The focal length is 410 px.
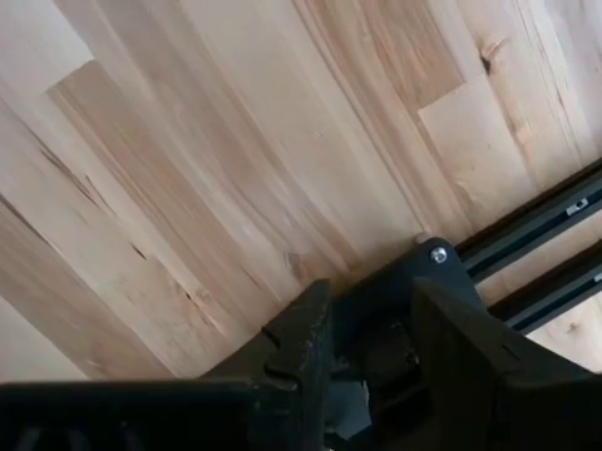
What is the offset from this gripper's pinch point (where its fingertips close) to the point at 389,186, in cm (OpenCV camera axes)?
(3.3, -4.3, 13.5)

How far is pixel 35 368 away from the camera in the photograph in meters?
0.268

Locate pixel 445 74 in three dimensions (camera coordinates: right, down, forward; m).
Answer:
(0.082, -0.086, 0.224)

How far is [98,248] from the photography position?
0.247 metres

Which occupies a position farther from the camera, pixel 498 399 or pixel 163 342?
pixel 163 342

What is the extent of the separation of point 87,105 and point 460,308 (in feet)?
0.712

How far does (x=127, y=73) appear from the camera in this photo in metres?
0.219

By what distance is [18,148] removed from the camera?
0.228 meters

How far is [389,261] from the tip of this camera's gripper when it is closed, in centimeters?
15.4

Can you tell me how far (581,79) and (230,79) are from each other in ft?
0.671

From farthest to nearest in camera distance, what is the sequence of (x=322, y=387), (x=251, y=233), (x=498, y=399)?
(x=251, y=233)
(x=322, y=387)
(x=498, y=399)

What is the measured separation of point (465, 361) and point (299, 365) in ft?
0.099

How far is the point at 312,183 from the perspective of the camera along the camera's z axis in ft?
0.789

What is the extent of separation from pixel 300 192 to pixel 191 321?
0.108 metres

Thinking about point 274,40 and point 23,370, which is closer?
point 274,40

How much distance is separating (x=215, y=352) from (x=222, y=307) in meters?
0.033

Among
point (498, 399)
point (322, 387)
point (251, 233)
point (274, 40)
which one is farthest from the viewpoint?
point (251, 233)

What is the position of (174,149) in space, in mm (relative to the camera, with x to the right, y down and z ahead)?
(-69, -42, 231)

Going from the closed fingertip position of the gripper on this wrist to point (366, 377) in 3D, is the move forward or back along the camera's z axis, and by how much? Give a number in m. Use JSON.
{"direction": "forward", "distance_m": 0.096}

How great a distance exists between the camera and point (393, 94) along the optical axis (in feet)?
0.743

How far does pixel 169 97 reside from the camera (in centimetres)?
22.3

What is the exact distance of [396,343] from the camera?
20.4cm

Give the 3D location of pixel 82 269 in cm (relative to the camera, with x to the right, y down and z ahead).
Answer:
(-12.7, 2.6, 25.0)

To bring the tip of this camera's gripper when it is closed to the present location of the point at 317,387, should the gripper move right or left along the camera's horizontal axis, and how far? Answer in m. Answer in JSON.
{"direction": "left", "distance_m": 0.017}

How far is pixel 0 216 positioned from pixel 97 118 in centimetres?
7.8

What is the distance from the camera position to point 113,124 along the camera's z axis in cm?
22.6

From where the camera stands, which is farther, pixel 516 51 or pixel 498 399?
pixel 516 51
